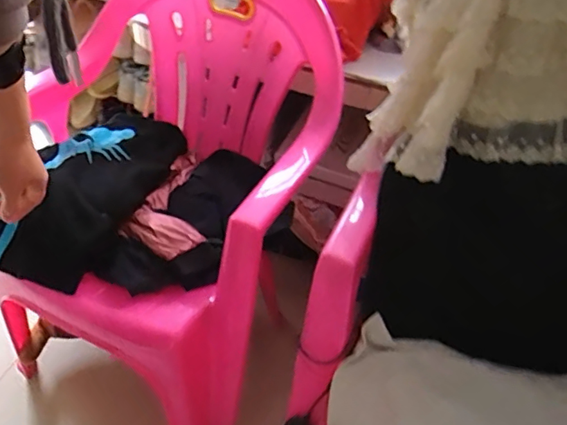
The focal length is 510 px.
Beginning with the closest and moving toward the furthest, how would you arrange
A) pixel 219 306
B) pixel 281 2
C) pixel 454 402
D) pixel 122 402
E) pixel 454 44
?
pixel 454 44, pixel 454 402, pixel 219 306, pixel 281 2, pixel 122 402

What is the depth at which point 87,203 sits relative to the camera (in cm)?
81.1

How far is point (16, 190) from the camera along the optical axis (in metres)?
0.583

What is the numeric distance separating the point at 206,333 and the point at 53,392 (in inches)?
17.87

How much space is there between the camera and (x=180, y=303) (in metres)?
0.794

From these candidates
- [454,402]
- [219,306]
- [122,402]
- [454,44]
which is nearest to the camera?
[454,44]

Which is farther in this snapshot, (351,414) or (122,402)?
(122,402)

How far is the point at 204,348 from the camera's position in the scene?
0.800 m

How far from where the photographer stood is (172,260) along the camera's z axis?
82.6cm

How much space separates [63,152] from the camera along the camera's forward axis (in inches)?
36.45

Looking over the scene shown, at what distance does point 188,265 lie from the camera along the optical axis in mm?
826

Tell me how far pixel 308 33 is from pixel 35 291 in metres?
0.610

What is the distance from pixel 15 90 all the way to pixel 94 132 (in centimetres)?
50.7

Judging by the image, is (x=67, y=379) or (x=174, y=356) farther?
(x=67, y=379)

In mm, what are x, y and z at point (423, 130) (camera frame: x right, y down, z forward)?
(186, -109, 672)

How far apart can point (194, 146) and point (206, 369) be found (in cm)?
44.4

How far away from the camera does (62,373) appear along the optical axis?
3.526 ft

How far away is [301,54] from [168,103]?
1.008 feet

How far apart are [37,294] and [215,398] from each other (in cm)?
32.8

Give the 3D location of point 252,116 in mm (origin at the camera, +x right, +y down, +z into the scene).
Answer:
(-60, -185, 980)

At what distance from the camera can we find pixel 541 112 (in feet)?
2.166

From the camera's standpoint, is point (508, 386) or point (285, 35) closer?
point (508, 386)

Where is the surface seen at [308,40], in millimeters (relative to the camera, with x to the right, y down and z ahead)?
(42, -294, 864)
